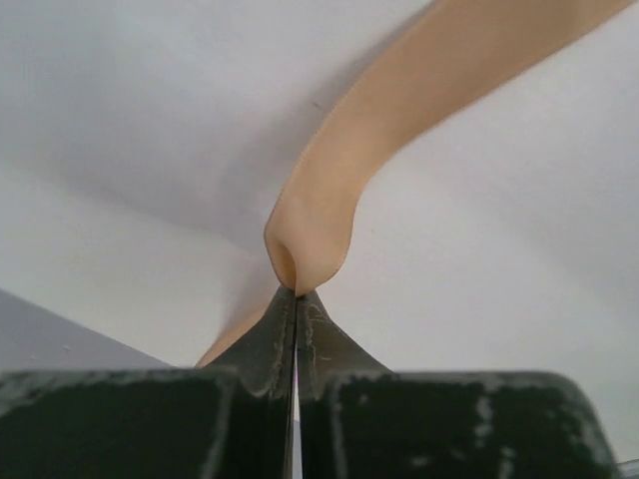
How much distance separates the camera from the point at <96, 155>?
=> Approximately 5.6 inches
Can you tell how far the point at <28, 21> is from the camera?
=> Approximately 4.4 inches
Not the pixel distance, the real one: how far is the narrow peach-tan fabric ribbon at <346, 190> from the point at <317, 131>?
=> Approximately 0.9 inches
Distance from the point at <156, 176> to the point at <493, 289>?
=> Approximately 5.0 inches
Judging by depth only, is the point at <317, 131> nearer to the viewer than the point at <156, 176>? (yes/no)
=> Yes
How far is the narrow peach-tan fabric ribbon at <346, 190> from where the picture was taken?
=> Approximately 5.3 inches
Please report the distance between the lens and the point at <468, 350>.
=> Approximately 7.3 inches
